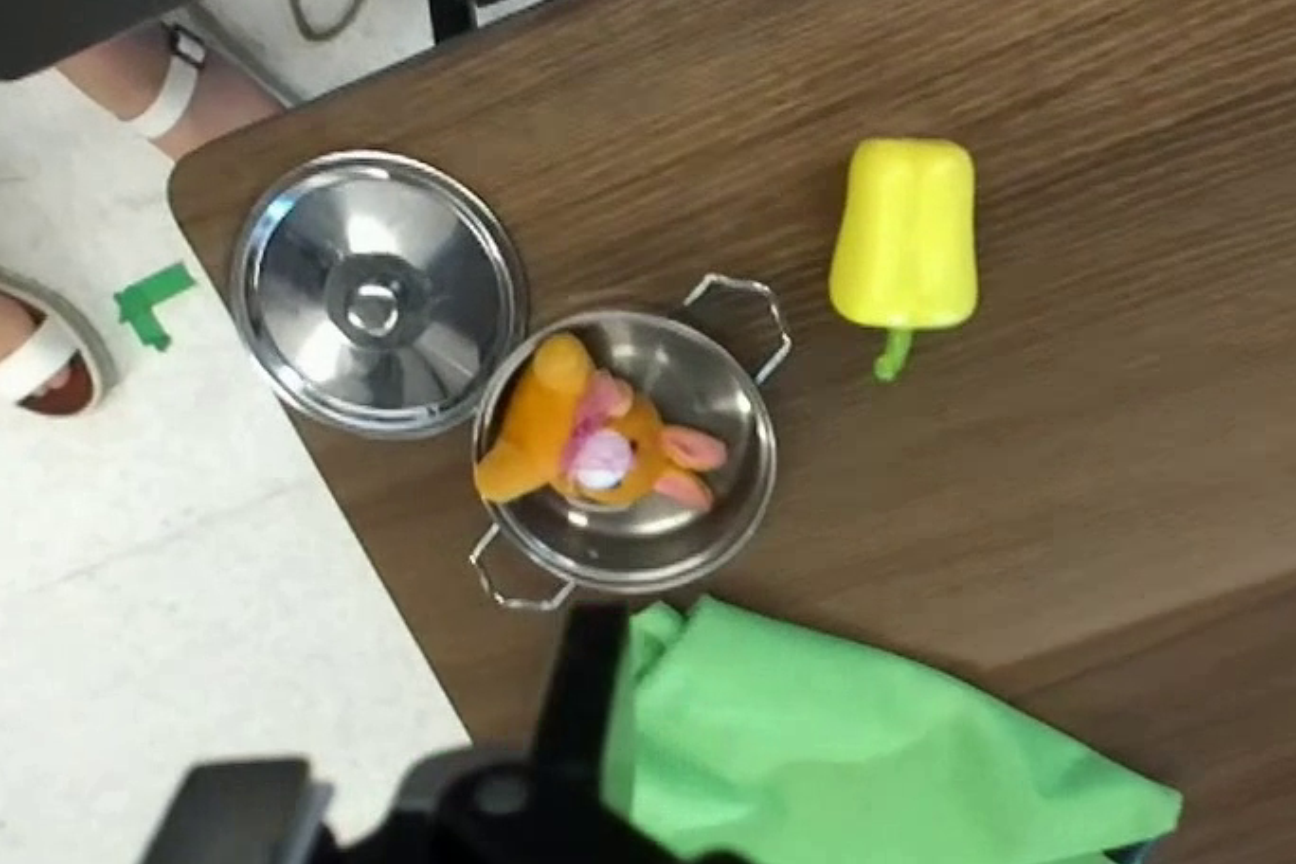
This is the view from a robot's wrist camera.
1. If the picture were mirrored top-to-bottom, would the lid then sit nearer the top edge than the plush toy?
No.
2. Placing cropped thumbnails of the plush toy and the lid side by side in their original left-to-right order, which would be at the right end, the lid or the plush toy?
The plush toy.
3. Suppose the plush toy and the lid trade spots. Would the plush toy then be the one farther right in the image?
No.
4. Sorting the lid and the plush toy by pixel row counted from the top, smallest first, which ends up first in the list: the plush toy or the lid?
The lid.
